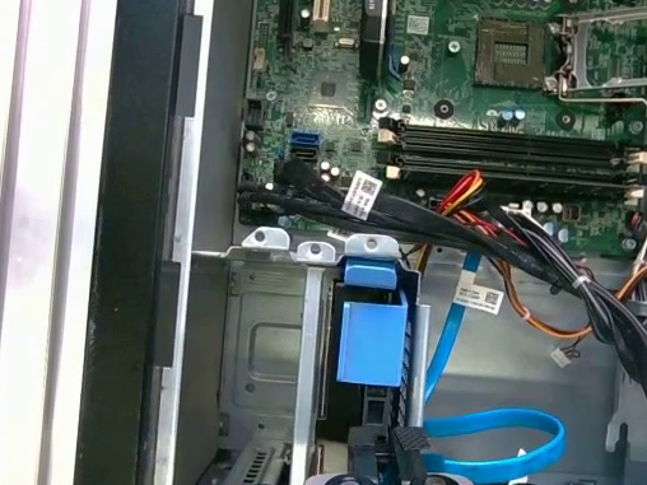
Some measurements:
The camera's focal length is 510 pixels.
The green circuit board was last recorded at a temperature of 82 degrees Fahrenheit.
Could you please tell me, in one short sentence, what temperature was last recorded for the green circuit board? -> The green circuit board was last recorded at 82 degrees Fahrenheit.
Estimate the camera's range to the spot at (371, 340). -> 0.160 meters.
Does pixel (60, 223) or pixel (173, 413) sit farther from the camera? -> Pixel (60, 223) is further.
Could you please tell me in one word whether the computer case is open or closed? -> Open
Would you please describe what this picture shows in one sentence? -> The picture shows the inside of a computer case with a green circuit board, bundled black cables, a flat blue cable and a metal bay holding a part with a blue plastic piece.
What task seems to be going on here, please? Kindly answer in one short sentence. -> A gripper seems to be working on a part with a blue handle inside a desktop computer.
